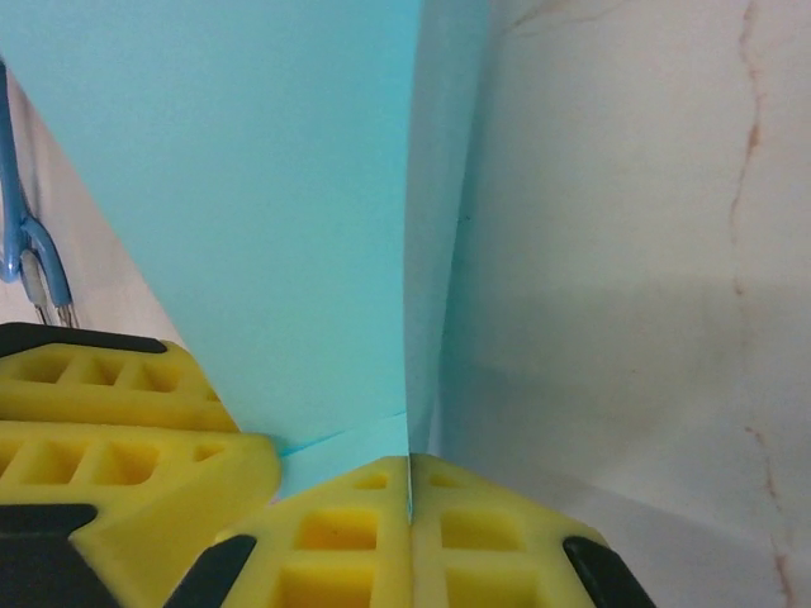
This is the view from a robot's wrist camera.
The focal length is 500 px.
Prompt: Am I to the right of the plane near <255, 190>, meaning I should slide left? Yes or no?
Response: Yes.

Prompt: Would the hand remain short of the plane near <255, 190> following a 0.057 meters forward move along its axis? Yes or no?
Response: No.

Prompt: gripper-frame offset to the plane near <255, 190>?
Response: 0.029 meters left / 0.049 meters up / 0.024 meters forward.

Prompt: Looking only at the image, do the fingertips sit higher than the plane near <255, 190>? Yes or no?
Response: No.

